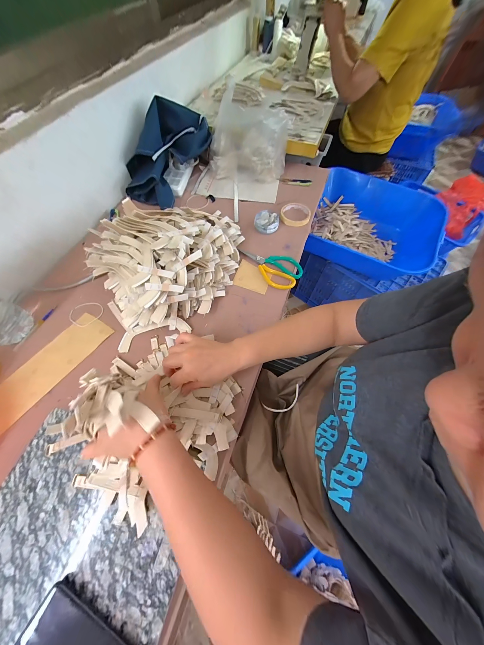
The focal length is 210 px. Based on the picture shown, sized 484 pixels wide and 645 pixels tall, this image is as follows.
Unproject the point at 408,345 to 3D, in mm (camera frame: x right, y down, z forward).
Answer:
(189, 26, 238)

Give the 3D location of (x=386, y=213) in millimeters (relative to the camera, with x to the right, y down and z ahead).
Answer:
(705, -529, 1020)

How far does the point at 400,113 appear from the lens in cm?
82.6

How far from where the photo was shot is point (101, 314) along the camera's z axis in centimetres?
49.6

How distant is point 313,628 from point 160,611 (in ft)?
0.745

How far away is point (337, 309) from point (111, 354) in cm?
46.9

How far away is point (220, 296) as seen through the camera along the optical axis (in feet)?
1.681

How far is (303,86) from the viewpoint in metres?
0.833

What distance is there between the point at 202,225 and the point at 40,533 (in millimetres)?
616

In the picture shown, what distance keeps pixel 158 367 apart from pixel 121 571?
0.279 metres

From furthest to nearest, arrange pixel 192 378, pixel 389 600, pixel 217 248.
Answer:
1. pixel 217 248
2. pixel 192 378
3. pixel 389 600

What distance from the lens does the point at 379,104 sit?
31.58 inches

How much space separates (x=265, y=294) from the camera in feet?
1.721

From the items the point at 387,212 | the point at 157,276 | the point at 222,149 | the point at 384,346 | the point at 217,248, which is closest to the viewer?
the point at 384,346

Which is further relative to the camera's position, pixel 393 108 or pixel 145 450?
pixel 393 108

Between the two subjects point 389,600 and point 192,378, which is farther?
point 192,378

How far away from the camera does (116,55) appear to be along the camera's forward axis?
2.217 ft

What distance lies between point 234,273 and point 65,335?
41.4cm

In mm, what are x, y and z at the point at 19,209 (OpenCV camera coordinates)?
(-496, -251, 466)

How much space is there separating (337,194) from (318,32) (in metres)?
0.547

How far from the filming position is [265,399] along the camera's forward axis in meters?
0.506

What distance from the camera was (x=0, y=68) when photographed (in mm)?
396

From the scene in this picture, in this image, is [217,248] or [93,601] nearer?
[93,601]
